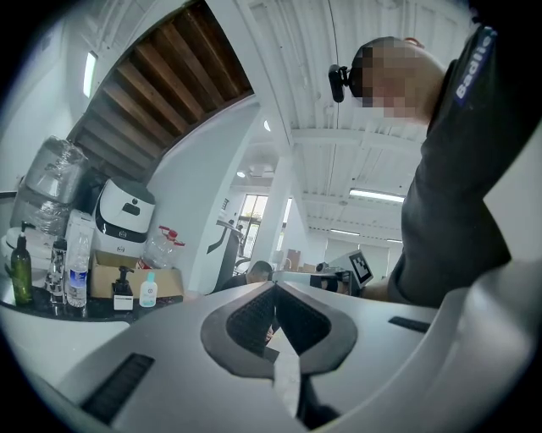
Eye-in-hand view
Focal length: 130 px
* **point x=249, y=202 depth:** 432.3cm
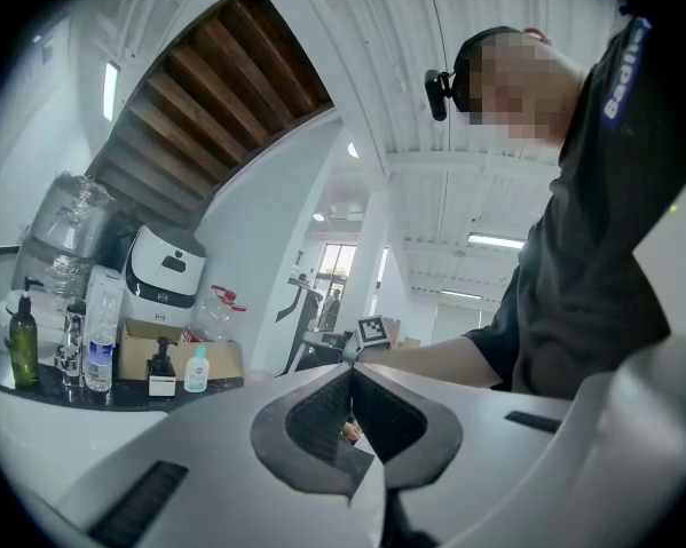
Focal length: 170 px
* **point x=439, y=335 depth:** 391.6cm
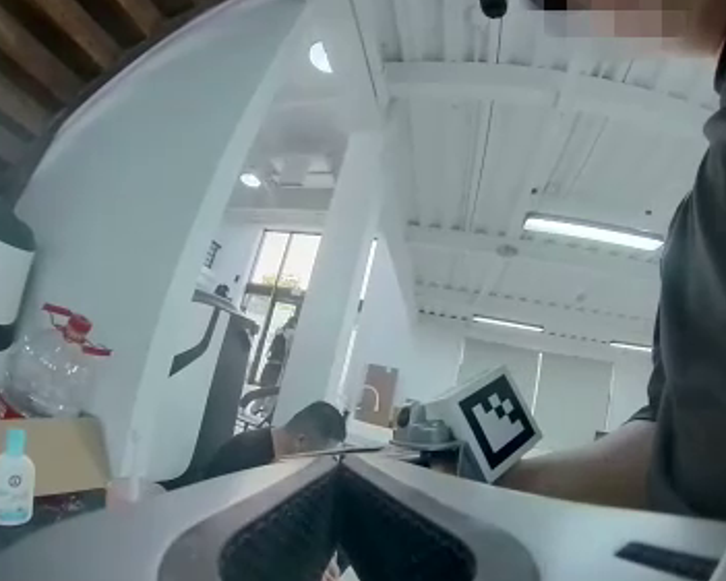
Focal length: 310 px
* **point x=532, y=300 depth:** 387.6cm
